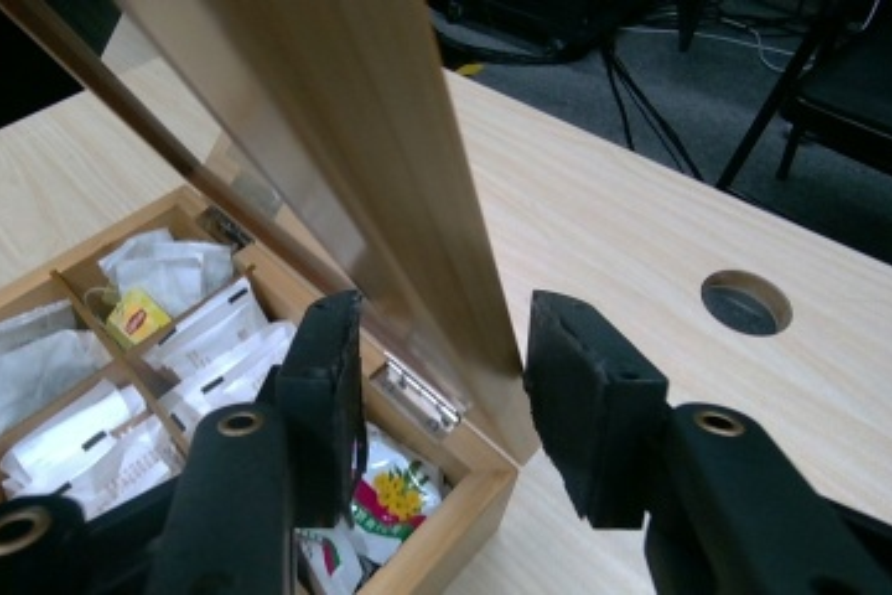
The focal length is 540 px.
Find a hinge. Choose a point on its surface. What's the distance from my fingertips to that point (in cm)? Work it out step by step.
Where the fingertips would meet: at (440, 328), depth ≈ 11.2 cm
Hinge: at (407, 390), depth ≈ 21.2 cm
Forward = object depth - fingertip depth = 21.2 - 11.2 = 10.0 cm
Right of the fingertips ≈ -0.5 cm
Down from the fingertips ≈ 3.0 cm
Distance = √(forward² + right² + down²) = √(10.0² + (-0.5)² + 3.0²) = 10.5 cm
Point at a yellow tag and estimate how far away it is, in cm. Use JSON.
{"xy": [137, 316], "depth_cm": 25.5}
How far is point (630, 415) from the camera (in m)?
0.071
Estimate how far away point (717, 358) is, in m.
0.298
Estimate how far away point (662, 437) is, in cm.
7.0
